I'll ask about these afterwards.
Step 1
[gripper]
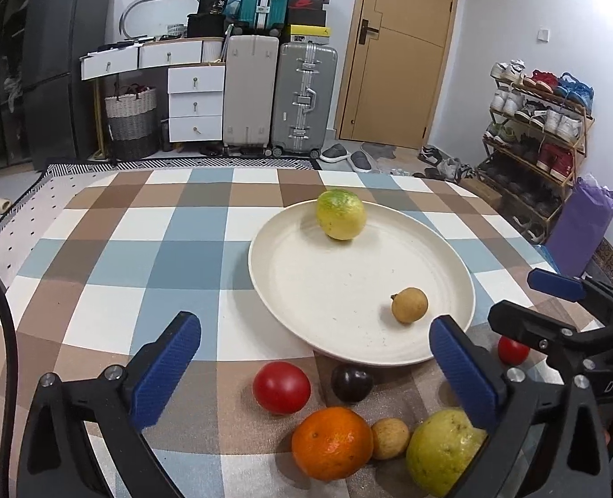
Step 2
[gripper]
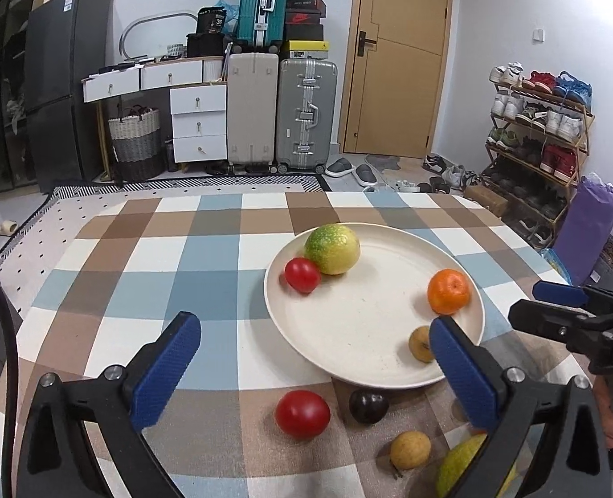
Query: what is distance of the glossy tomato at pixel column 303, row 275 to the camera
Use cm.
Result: 22.9 centimetres
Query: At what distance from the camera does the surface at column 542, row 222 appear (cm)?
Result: 107.9 centimetres
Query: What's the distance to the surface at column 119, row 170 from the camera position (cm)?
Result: 143.9 centimetres
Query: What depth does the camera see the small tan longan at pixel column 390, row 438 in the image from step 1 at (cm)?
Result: 11.4 centimetres
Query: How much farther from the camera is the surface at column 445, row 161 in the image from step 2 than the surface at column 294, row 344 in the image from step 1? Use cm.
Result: 184.1 centimetres
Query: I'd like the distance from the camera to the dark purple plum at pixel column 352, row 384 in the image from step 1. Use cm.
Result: 14.4 centimetres
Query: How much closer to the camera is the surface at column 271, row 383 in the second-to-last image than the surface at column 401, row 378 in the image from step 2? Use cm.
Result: 4.2 centimetres
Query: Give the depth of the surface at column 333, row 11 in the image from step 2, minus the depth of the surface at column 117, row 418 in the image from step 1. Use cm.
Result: 139.8 centimetres
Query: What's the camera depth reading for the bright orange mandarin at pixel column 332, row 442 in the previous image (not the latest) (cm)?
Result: 10.2 centimetres
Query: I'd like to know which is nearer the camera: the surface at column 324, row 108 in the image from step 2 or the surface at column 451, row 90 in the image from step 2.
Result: the surface at column 324, row 108 in the image from step 2
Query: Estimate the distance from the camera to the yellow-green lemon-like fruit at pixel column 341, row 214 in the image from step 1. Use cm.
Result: 24.6 centimetres
